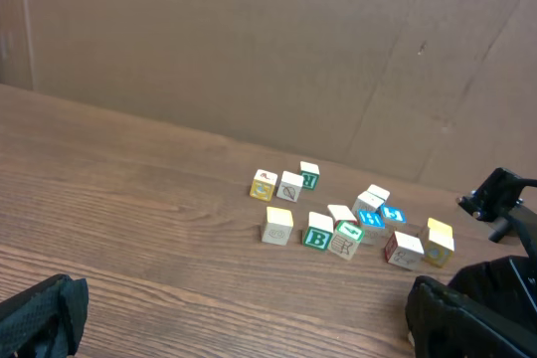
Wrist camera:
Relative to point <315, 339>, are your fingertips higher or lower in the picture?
higher
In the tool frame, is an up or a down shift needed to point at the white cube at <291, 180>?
down
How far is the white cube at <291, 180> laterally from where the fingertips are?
0.081 meters to the right
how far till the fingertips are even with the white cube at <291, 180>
0.344 meters
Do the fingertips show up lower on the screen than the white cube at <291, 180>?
yes
